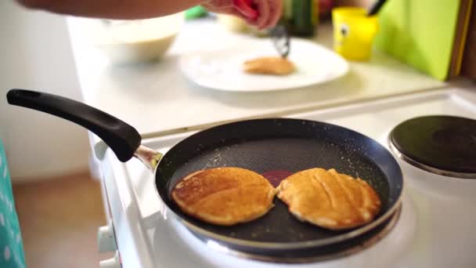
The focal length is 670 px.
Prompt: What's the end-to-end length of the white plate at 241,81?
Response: About 25.5 centimetres

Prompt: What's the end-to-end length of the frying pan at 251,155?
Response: About 46.3 centimetres

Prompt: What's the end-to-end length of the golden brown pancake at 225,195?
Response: About 10.9 centimetres

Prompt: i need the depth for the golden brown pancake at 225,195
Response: About 72.3 centimetres

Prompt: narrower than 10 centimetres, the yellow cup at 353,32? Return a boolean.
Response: True

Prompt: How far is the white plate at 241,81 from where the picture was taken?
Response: About 98.7 centimetres

